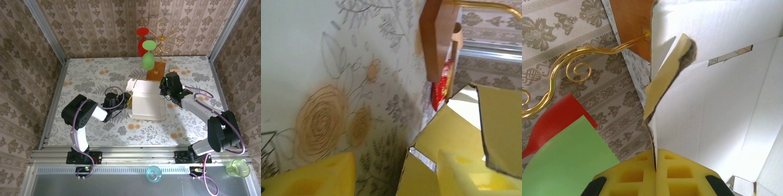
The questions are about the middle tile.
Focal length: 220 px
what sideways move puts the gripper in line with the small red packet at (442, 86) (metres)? Around 0.079 m right.
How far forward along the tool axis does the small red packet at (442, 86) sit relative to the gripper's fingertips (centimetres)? About 25.2 cm along the axis.
